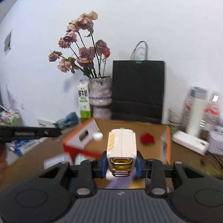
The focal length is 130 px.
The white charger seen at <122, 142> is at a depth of 0.125 meters.
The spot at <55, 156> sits 0.426 meters from the camera.
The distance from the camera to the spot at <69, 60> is 0.594 meters.
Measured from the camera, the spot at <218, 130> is 0.473 meters away.
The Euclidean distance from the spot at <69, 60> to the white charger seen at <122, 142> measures 0.597 meters.
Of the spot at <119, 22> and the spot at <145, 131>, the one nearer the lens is the spot at <145, 131>.
